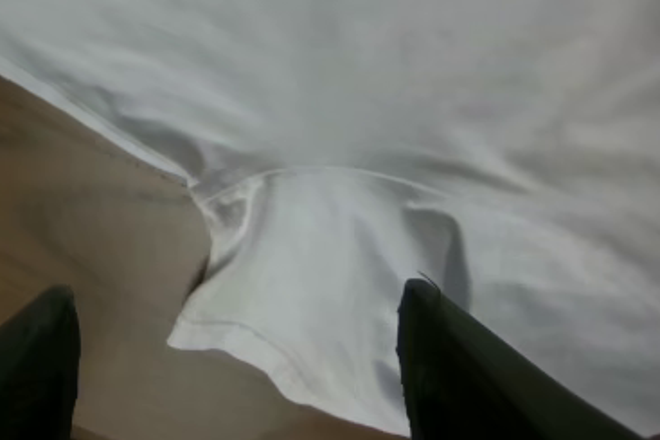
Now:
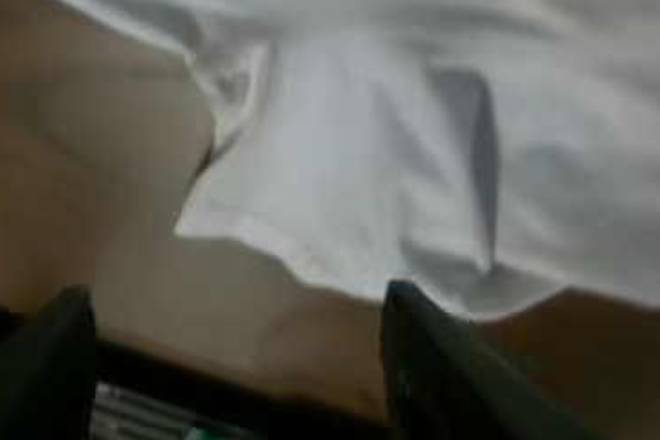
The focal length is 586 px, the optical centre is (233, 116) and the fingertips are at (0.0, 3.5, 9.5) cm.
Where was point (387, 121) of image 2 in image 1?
[366, 253]
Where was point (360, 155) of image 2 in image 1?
[342, 282]
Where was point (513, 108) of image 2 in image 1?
[482, 248]
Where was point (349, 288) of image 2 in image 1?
[331, 407]
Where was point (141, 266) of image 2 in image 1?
[130, 375]
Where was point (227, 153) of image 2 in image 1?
[221, 271]
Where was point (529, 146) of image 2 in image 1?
[498, 282]
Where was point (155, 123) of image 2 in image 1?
[156, 239]
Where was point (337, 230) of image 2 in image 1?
[320, 348]
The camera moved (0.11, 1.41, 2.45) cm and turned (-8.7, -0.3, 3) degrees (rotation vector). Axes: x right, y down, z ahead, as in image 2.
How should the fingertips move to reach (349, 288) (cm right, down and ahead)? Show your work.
Same point in image 1: (331, 407)
Lens distortion: small, but there's too little parallax to triangulate reliably
Depth by eye: about 25.1 cm
Right of the camera = (x - centre x) * depth / focal length = (349 - 233) * 25.1 / 586 = 5.0 cm
Down from the camera = (y - centre y) * depth / focal length = (288 - 116) * 25.1 / 586 = 7.4 cm
From the fingertips = (right, down, depth) - fingertips = (5.0, 7.4, 25.1) - (0.0, 3.5, 9.5) = (5.0, 3.9, 15.6) cm
Between the fingers? no
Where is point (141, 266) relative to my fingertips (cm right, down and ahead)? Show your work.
Same point in image 1: (130, 375)
Lens distortion: small, but there's too little parallax to triangulate reliably
Depth by eye: about 28.9 cm
Right of the camera = (x - centre x) * depth / focal length = (141 - 233) * 28.9 / 586 = -4.5 cm
Down from the camera = (y - centre y) * depth / focal length = (266 - 116) * 28.9 / 586 = 7.4 cm
From the fingertips = (right, down, depth) - fingertips = (-4.5, 7.4, 28.9) - (0.0, 3.5, 9.5) = (-4.5, 3.9, 19.4) cm
Between the fingers? no
